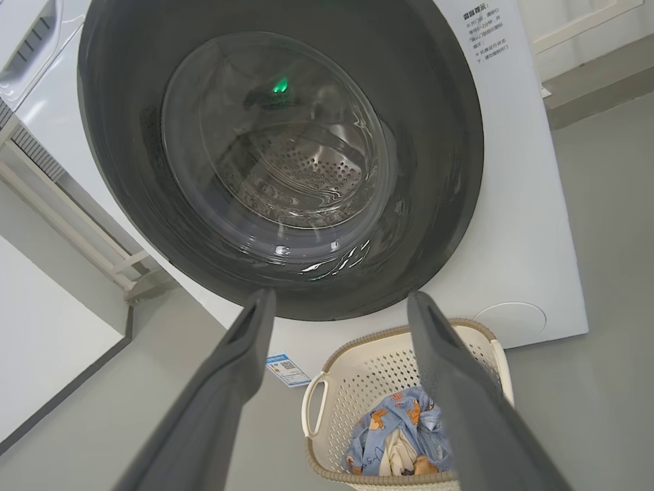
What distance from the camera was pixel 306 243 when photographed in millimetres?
504

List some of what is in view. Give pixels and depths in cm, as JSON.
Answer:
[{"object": "door", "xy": [112, 136], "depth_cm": 39.7}, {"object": "basket", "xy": [365, 369], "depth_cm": 58.5}]

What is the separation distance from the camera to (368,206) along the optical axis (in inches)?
17.41

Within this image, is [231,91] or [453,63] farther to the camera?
[231,91]

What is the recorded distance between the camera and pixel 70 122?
40.9cm

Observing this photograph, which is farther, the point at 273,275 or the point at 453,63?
the point at 273,275

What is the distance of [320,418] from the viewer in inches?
19.96

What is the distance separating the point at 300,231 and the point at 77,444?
3.778 feet

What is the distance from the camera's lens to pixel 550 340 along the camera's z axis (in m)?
0.522

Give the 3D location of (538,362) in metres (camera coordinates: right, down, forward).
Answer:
(0.325, 0.181, 0.509)

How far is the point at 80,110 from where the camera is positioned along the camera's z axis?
395 mm

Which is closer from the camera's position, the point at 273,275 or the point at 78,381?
the point at 273,275

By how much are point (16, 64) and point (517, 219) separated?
0.616m

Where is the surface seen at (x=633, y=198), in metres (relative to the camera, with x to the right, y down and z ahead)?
(0.617, -0.095, 0.654)

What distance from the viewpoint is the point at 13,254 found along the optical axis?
1.219 m

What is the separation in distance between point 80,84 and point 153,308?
145.2 cm

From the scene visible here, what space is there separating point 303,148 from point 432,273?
0.750ft

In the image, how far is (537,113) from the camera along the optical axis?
32.0 cm
